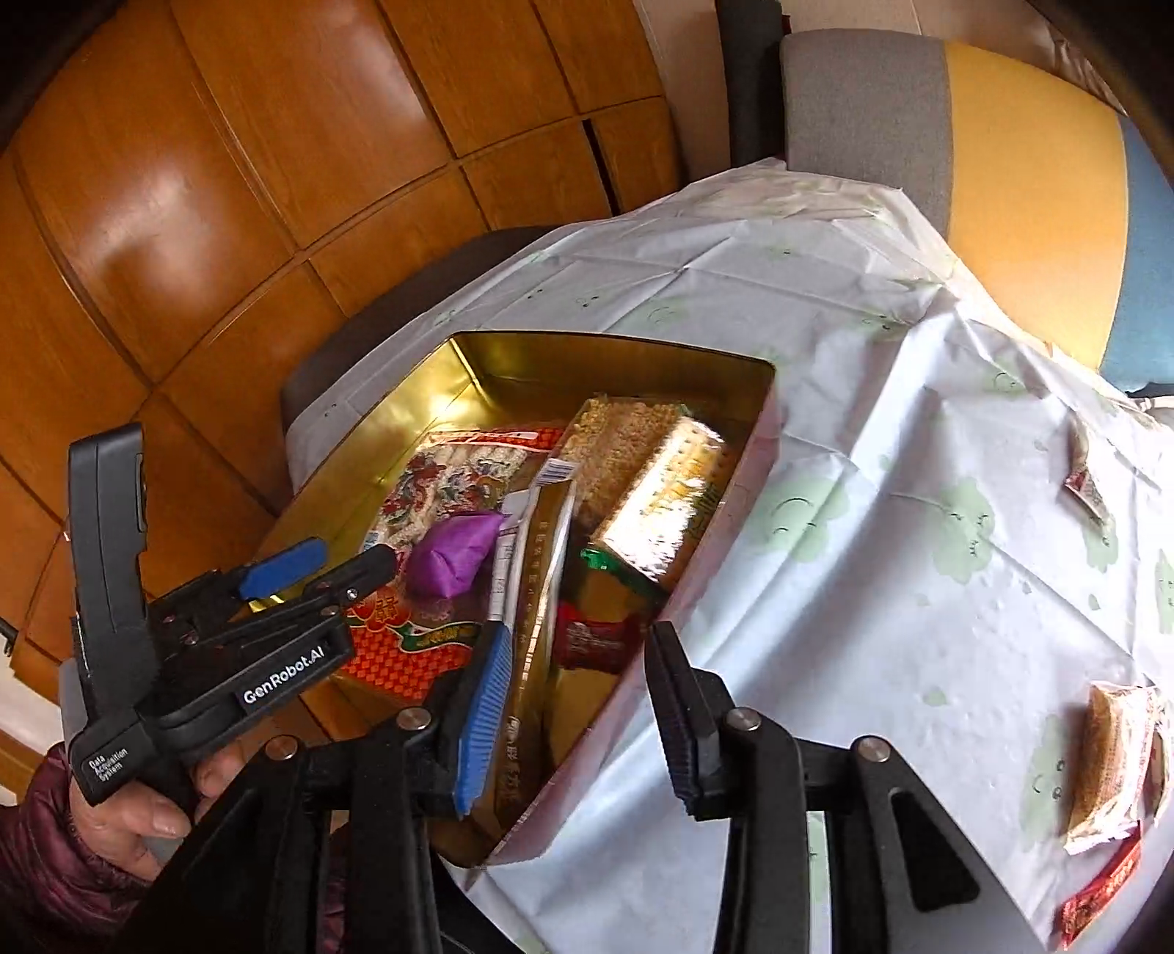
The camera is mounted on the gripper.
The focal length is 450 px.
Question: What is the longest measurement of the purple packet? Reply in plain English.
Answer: Roughly 5.2 centimetres.

